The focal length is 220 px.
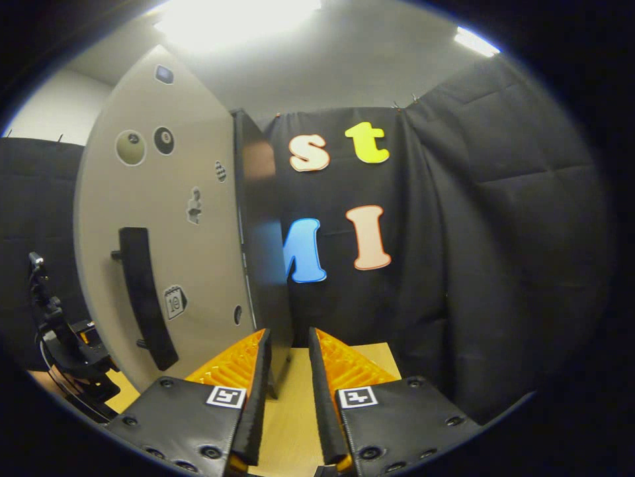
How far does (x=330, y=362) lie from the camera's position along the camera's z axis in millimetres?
93

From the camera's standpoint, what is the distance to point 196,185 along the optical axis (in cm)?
27.0

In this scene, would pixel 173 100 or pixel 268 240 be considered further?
pixel 268 240

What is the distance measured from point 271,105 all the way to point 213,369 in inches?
54.23

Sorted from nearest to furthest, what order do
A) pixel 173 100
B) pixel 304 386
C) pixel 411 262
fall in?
pixel 173 100 < pixel 304 386 < pixel 411 262

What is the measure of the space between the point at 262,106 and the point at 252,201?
1.00 meters

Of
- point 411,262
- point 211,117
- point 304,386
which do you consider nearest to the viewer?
point 211,117

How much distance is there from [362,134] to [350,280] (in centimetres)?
79.1

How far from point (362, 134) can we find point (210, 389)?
1.12 meters

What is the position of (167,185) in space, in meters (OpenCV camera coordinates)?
(-0.183, -0.077, 0.205)

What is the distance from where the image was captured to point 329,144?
36.74 inches

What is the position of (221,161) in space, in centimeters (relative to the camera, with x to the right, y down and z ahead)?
(-18.0, -17.2, 35.3)

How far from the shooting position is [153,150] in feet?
0.57

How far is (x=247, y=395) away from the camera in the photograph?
5.8cm

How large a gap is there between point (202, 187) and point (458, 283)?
2.914ft

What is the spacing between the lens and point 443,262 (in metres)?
0.79

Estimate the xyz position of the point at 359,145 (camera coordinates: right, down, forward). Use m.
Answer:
(0.215, -0.506, 0.919)

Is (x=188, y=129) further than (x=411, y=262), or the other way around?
(x=411, y=262)

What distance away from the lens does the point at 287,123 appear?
0.97 m

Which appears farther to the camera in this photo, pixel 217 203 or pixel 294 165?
pixel 294 165

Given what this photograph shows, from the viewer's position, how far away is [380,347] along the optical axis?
0.75 metres

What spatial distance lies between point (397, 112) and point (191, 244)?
119.2 centimetres

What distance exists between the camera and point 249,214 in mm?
427
